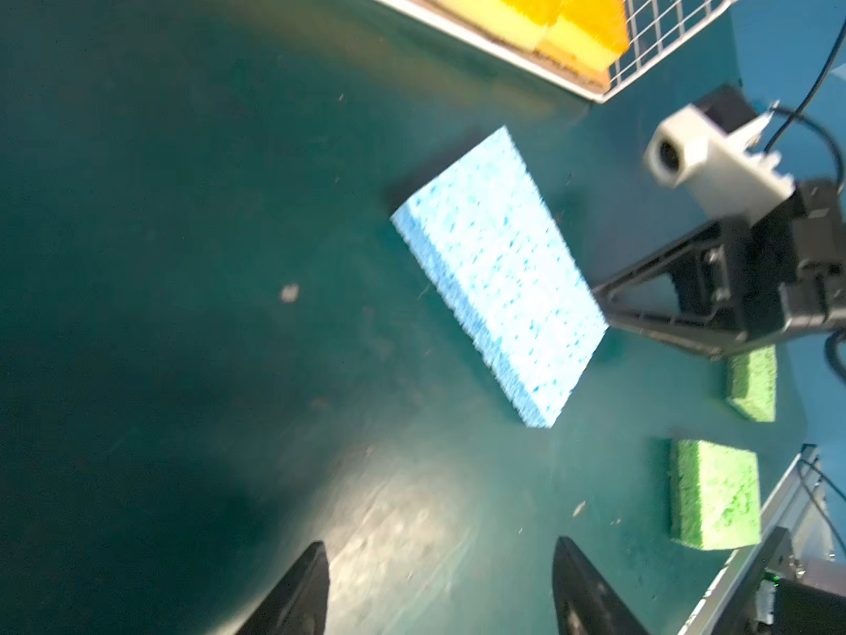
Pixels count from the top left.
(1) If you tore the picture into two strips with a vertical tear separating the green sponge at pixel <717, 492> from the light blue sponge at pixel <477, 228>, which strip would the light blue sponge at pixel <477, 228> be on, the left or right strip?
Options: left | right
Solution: left
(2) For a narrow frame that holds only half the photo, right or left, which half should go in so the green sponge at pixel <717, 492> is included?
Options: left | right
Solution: right
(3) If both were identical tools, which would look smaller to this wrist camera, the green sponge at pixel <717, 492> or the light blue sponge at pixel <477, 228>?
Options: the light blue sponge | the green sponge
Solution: the green sponge
